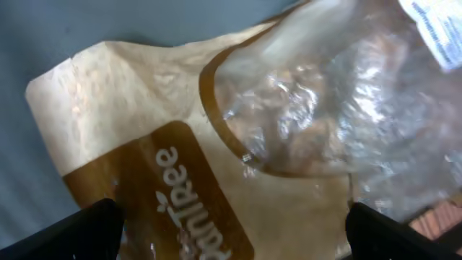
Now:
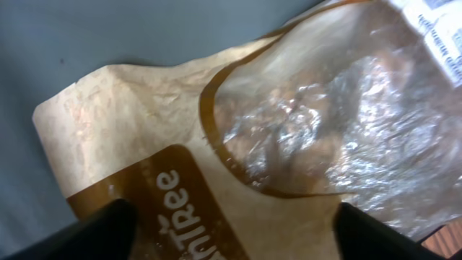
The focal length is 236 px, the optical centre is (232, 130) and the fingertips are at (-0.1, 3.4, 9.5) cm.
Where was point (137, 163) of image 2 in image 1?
[136, 139]
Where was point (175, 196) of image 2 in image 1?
[174, 173]
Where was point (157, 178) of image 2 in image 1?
[156, 154]
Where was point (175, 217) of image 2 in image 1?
[174, 193]
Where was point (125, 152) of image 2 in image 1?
[124, 128]
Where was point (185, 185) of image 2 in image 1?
[185, 161]
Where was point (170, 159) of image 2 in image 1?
[169, 136]
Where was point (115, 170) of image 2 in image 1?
[113, 146]
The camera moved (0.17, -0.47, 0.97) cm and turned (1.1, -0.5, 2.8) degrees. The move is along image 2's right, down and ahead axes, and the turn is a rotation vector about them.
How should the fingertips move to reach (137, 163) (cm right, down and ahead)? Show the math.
In image 1: (136, 139)
Lens distortion: small
Corrected for the turn = (136, 139) rotated by (-1.1, 0.5, -2.8) degrees = (139, 148)
Shift in y = 148 - 163 = -15 px
Pixels from centre = 148 - 130 = 18 px
Depth = (focal length * move down - pixels from centre * move ahead) / shift = (236 * (-0.47) - 18 * 0.97) / (-15) = (-110.92 - 17.46) / (-15) = -128.38 / (-15) = 8.6 cm
Right of the camera = (x - centre x) * depth / focal length = (137 - 232) * 8.6 / 236 = -3.5 cm
Down from the camera = (y - centre y) * depth / focal length = (163 - 130) * 8.6 / 236 = 1.2 cm
From the fingertips = (right, down, depth) - fingertips = (-3.5, 1.2, 8.6) - (-0.1, 3.4, 9.5) = (-3.4, -2.2, -0.9) cm
If I closed now, would that point be between the fingertips? no
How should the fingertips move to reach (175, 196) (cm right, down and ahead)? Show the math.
In image 1: (174, 173)
Lens distortion: small
Corrected for the turn = (174, 173) rotated by (-1.1, 0.5, -2.8) degrees = (178, 180)
Shift in y = 180 - 196 = -16 px
Pixels from centre = 180 - 130 = 50 px
Depth = (focal length * move down - pixels from centre * move ahead) / shift = (236 * (-0.47) - 50 * 0.97) / (-16) = (-110.92 - 48.5) / (-16) = -159.42 / (-16) = 10.0 cm
Right of the camera = (x - centre x) * depth / focal length = (175 - 232) * 10.0 / 236 = -2.4 cm
Down from the camera = (y - centre y) * depth / focal length = (196 - 130) * 10.0 / 236 = 2.8 cm
From the fingertips = (right, down, depth) - fingertips = (-2.4, 2.8, 10.0) - (-0.1, 3.4, 9.5) = (-2.3, -0.6, 0.5) cm
If I closed now, would that point be between the fingertips? maybe
